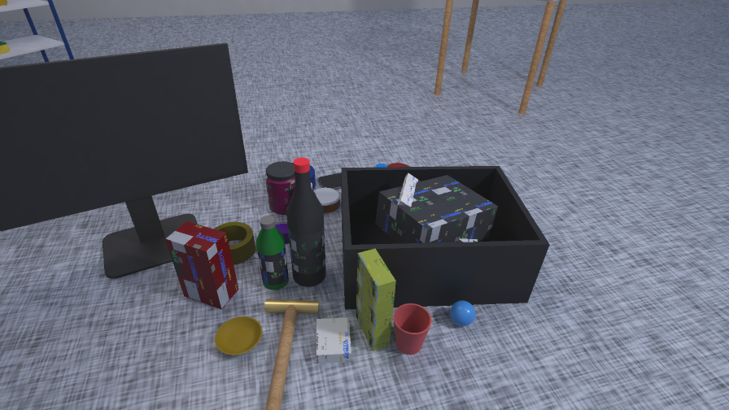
Operator: What's the length of the vector from the spot at pixel (x=98, y=217) to the can at (x=328, y=199)? (in cm) Number only.
Robot: 61.3
Operator: How far does the monitor at (x=117, y=141) lie from the point of view of this shot? (in cm) Number only.
Robot: 86.2
Operator: What's the z-distance of the spot at pixel (x=532, y=286) from the camera? (in cm) Number only.
Robot: 88.4
Operator: how far away is the spot at pixel (x=157, y=55) from the camera in this shot
(in cm) Number only.
Robot: 81.6
Operator: Depth check: is the can at (x=328, y=199) in front of the box at (x=436, y=213) from the camera's point of view? Yes or no?
Robot: No
Operator: Depth estimate for the spot at pixel (x=89, y=206), please. (in cm) Number only.
Robot: 90.4
Operator: i need the depth for the spot at pixel (x=669, y=203)
(in cm) Number only.
Robot: 124.0
Operator: Which one's nearer, the spot at pixel (x=98, y=217) or the spot at pixel (x=93, y=207)?
Robot: spot at pixel (x=93, y=207)
